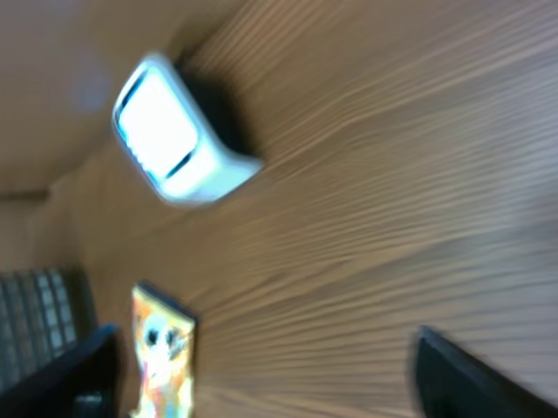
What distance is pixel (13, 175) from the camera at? 65.2 centimeters.
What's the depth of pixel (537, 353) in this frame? 22.6 centimeters.
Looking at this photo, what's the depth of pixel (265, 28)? 34.0 centimeters.
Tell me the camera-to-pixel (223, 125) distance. 35.1 centimeters.
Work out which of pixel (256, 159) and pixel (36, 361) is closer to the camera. Pixel (256, 159).
